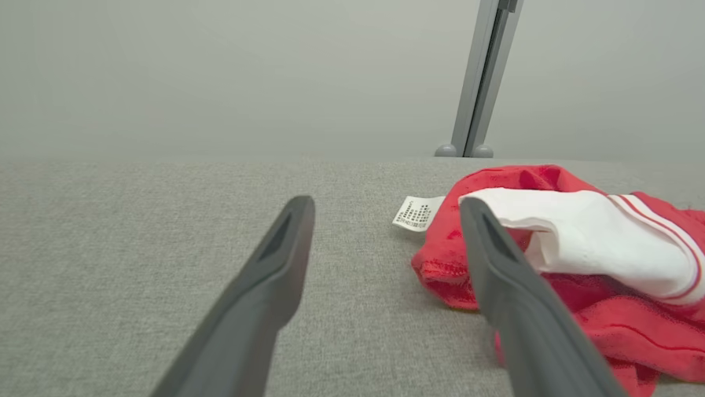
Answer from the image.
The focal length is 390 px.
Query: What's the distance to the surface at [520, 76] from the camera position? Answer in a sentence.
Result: From the viewpoint of this photo, the surface at [520, 76] is 609 millimetres away.
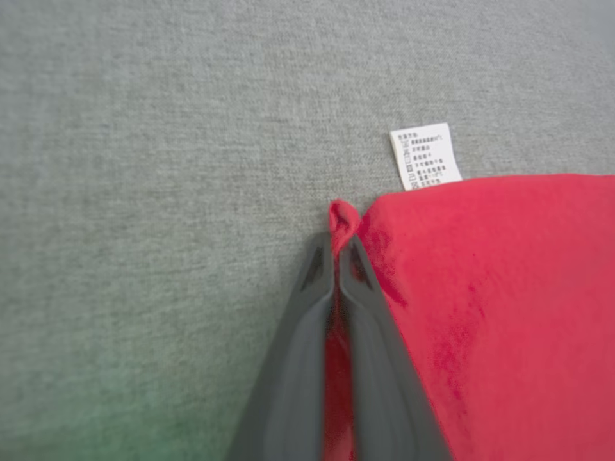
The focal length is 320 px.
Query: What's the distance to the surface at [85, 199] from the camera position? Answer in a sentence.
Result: From the viewpoint of this photo, the surface at [85, 199] is 89 millimetres away.
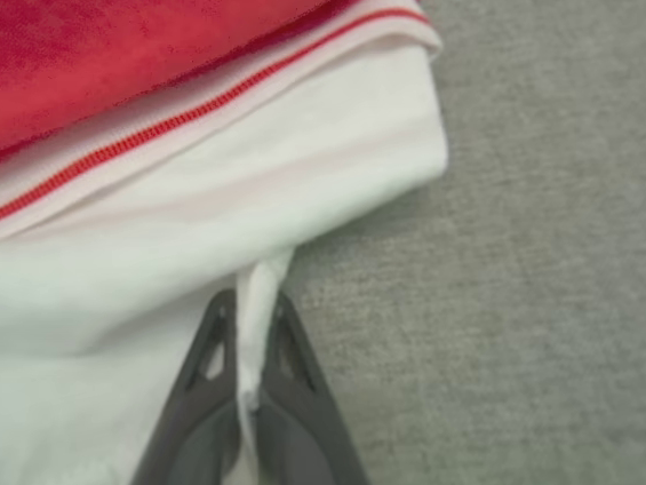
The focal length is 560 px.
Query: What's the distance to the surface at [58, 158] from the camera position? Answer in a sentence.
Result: From the viewpoint of this photo, the surface at [58, 158] is 103 millimetres away.
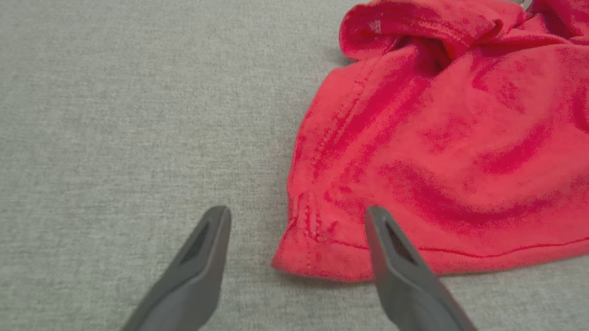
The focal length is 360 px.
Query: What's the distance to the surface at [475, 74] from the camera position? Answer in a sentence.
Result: From the viewpoint of this photo, the surface at [475, 74] is 209 millimetres away.
